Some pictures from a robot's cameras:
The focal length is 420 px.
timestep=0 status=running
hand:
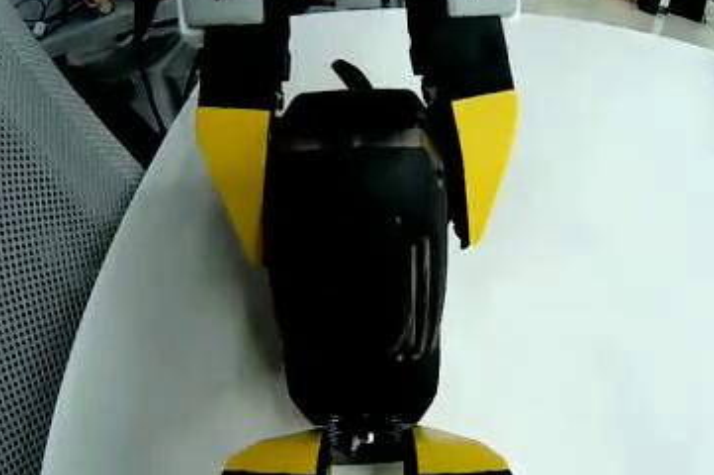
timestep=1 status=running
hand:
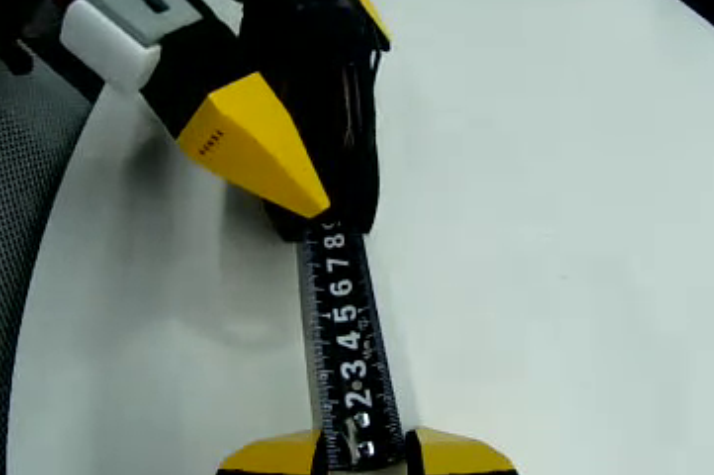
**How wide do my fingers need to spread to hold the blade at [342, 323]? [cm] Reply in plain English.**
2.3 centimetres wide.

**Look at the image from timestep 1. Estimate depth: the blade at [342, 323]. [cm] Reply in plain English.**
I'd estimate 13.3 centimetres.

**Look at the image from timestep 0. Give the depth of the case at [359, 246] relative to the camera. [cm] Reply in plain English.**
Roughly 9.1 centimetres.

